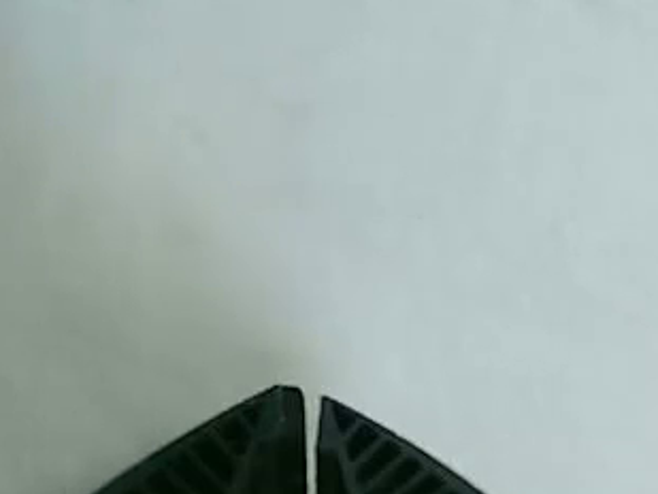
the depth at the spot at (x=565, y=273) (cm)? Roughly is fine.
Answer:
Depth: 14 cm.
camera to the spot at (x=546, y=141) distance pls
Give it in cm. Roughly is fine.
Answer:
That's 15 cm.
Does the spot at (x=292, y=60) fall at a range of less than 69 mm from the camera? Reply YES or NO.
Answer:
NO
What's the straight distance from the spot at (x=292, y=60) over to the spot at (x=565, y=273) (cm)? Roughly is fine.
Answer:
Looks like 5 cm.
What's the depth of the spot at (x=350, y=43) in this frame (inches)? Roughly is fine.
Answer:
It's 6 in away.
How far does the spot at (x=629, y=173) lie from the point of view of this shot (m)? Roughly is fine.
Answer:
0.14 m, roughly.
